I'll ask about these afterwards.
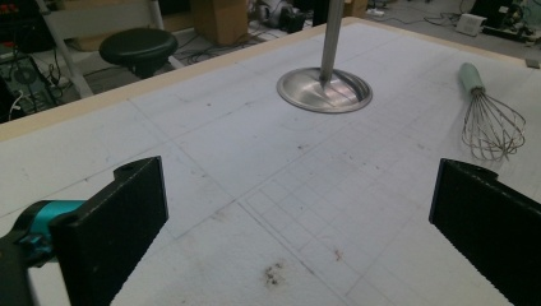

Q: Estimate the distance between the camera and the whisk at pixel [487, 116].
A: approx. 38.6 cm
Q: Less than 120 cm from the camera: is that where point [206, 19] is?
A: nope
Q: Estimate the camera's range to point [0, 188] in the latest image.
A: approx. 27.6 cm
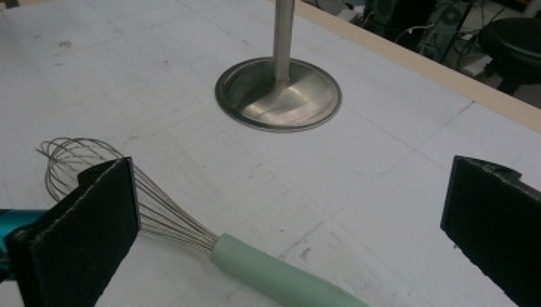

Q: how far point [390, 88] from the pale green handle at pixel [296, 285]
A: approx. 28.7 cm
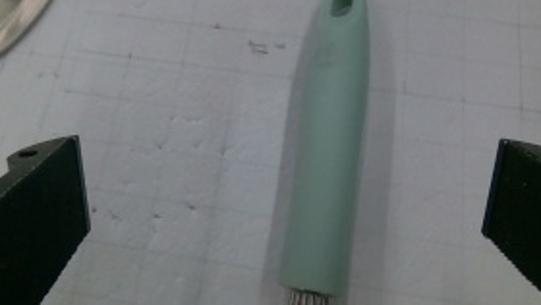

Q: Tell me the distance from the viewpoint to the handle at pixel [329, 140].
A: approx. 15.0 cm
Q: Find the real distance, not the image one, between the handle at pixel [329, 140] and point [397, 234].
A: approx. 4.9 cm
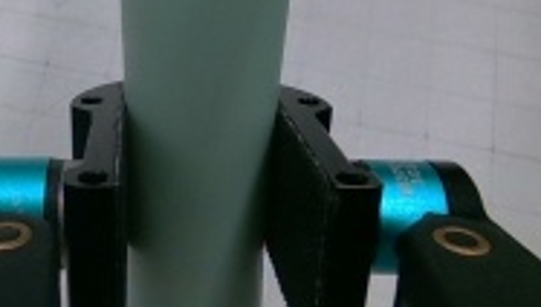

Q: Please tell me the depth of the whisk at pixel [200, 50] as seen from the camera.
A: approx. 7.4 cm
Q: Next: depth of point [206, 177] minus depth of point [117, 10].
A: approx. -16.0 cm
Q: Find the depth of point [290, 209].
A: approx. 8.2 cm
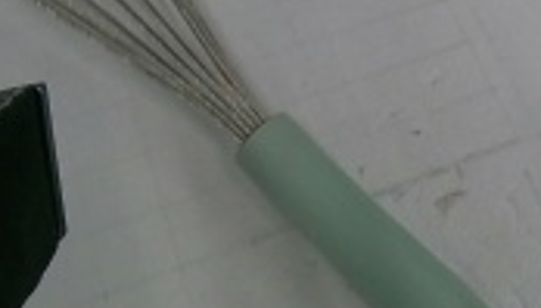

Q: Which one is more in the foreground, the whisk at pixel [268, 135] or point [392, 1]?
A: the whisk at pixel [268, 135]
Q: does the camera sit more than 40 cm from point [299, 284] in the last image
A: nope
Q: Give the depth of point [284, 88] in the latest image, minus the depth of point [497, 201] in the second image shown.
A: 15.5 cm
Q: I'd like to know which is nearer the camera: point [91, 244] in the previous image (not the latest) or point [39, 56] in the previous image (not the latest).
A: point [91, 244] in the previous image (not the latest)
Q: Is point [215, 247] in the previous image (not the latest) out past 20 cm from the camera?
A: nope
